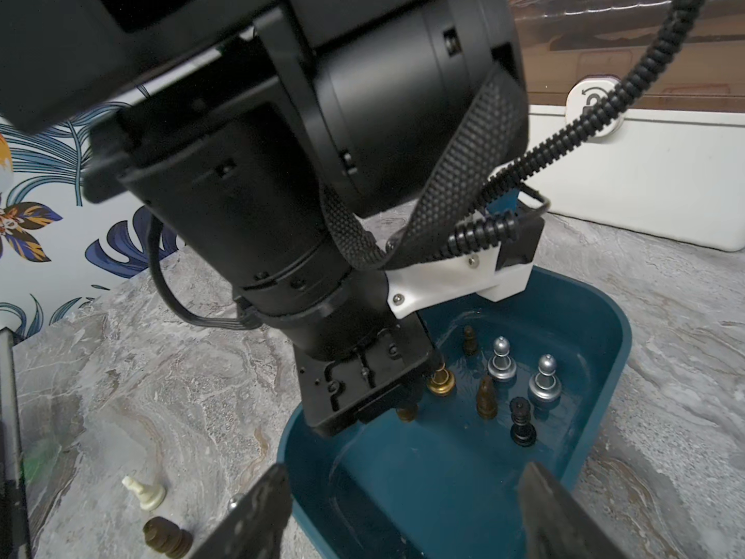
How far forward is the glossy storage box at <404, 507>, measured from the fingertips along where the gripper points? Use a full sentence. Looking down the gripper's axis, the fingertips are behind the glossy storage box at <404, 507> by 9.0 centimeters.
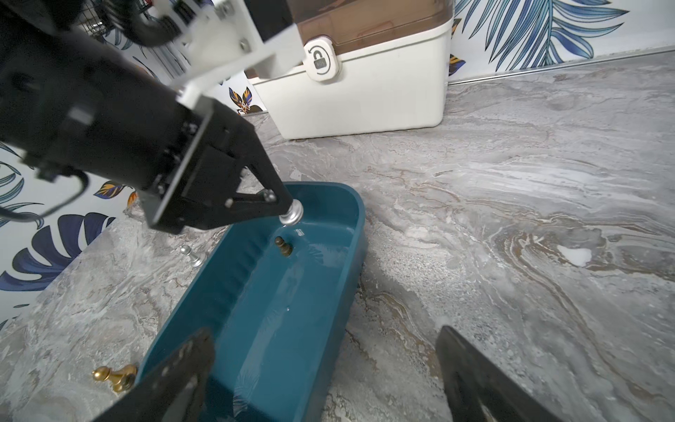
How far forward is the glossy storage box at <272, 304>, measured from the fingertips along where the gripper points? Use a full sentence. Looking down the gripper's axis, the fingertips are behind the glossy storage box at <272, 304> by 13.4 centimeters.
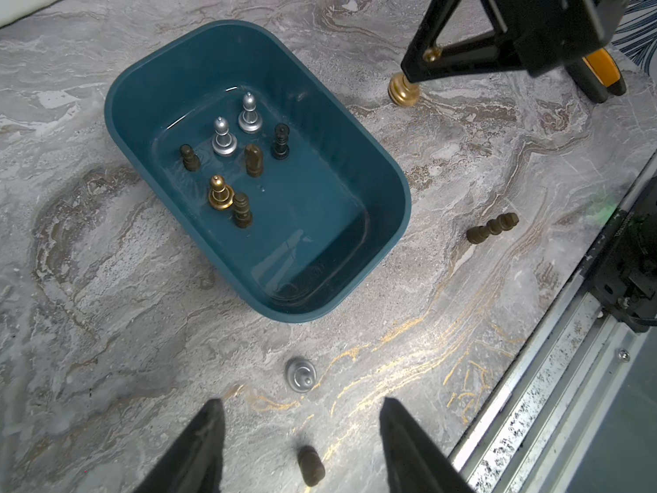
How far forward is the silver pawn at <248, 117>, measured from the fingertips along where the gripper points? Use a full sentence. Looking down the gripper's axis, the fingertips are behind the silver pawn at <248, 117> by 25.5 centimeters.
